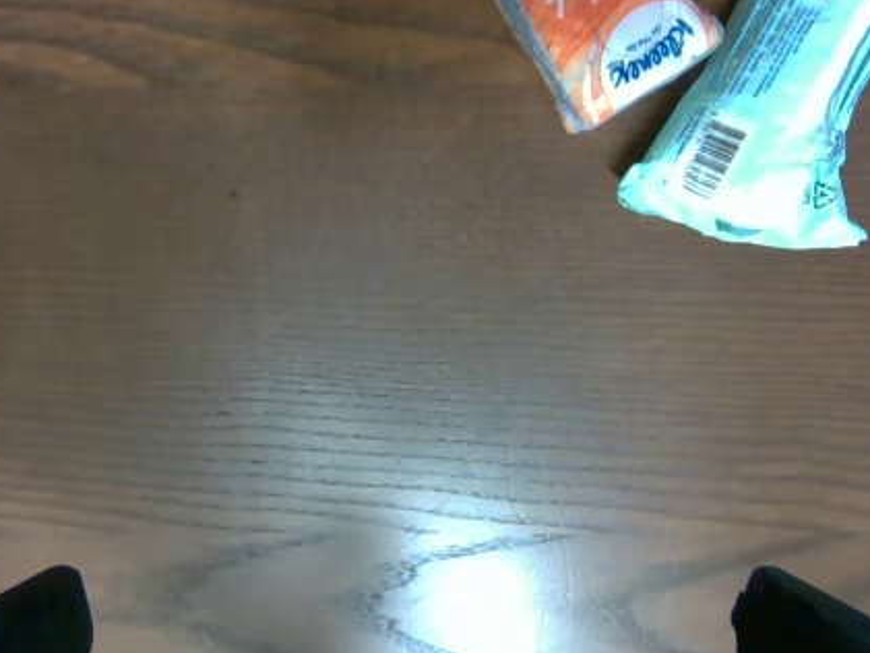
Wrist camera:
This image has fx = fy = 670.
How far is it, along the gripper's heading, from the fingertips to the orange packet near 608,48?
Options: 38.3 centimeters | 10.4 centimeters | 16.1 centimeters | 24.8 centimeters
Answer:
16.1 centimeters
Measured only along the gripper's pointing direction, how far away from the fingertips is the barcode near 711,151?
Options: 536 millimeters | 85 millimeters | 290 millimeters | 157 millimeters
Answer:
157 millimeters
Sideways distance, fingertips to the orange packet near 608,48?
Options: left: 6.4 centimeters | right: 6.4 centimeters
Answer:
right: 6.4 centimeters
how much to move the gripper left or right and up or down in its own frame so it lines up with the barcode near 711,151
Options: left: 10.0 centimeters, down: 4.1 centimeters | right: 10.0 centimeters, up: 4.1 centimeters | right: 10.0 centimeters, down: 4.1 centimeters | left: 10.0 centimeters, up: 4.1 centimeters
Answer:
right: 10.0 centimeters, up: 4.1 centimeters
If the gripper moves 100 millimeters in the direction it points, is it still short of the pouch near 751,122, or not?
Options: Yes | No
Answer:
Yes
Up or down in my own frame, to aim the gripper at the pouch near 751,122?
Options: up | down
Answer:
up
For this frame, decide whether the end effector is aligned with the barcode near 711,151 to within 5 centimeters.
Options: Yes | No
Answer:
No
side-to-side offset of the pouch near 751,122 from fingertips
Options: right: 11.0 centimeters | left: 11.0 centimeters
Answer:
right: 11.0 centimeters
